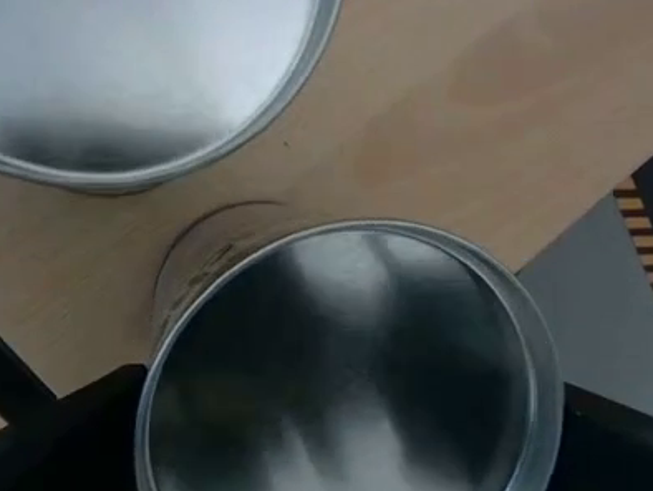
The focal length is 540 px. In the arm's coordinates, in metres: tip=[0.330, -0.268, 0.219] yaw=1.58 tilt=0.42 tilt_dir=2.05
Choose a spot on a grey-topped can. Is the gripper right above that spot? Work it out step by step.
Grey-topped can: at (348, 395)
Going straight down, the gripper lands at: (334, 393)
Error right in the picture ≈ -0.002 m
Error up in the picture ≈ 0.003 m
Picture right, in the arm's axes = (cos(yaw), sin(yaw)) = (cos(1.58), sin(1.58)) = (-0.009, 1.000)
Picture up, in the arm's axes = (-sin(yaw), cos(yaw)) = (-1.000, -0.009)
Move = error right × picture right + error up × picture up = -0.002 × (-0.009, 1.000) + 0.003 × (-1.000, -0.009) = (-0.003, -0.002) m
Target = tip + move = (0.330, -0.268) + (-0.003, -0.002) = (0.327, -0.270) m
Length of the move = √((-0.003)² + (-0.002)²) = 0.004 m
Lined up (within 0.02 m)? 0.004 < 0.02, so yes
